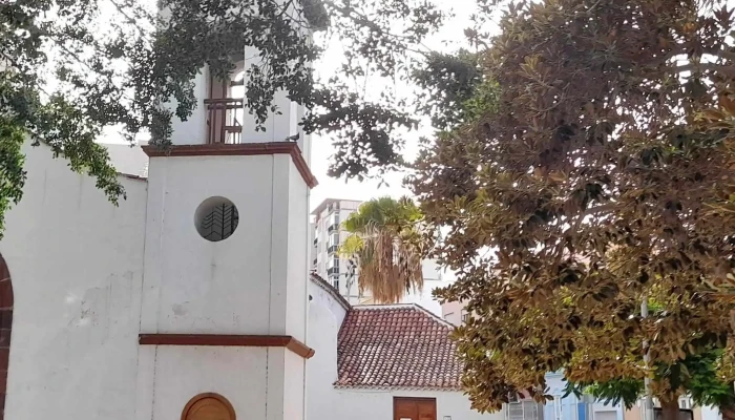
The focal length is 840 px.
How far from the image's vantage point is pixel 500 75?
5.94m

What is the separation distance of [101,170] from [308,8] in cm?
295

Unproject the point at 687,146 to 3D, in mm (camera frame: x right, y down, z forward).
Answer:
(1864, -370, 4918)

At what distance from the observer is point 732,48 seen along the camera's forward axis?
520 cm

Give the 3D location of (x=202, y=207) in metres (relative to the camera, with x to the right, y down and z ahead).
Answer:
(-2.04, -0.03, 10.43)

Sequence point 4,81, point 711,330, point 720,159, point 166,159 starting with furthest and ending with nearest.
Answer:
point 166,159
point 4,81
point 711,330
point 720,159

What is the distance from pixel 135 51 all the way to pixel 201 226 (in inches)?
112

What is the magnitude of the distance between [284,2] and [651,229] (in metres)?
5.06

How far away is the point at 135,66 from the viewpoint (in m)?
8.27

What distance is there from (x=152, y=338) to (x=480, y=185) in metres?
5.19

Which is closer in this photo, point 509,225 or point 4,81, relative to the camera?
point 509,225

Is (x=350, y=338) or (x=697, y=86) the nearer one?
(x=697, y=86)

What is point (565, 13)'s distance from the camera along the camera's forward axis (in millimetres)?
5301

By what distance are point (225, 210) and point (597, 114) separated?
20.8ft

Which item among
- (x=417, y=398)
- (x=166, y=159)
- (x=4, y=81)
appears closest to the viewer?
(x=4, y=81)

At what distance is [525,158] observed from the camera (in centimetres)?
557

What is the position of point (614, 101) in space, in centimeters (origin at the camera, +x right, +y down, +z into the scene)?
(159, -70, 543)

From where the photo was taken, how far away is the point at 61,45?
8305mm

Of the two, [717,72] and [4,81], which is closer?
[717,72]

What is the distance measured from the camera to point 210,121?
1111 cm

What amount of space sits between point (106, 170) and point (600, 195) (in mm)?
5864

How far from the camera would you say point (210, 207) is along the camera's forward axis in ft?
34.9

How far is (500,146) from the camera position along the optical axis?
19.6 ft
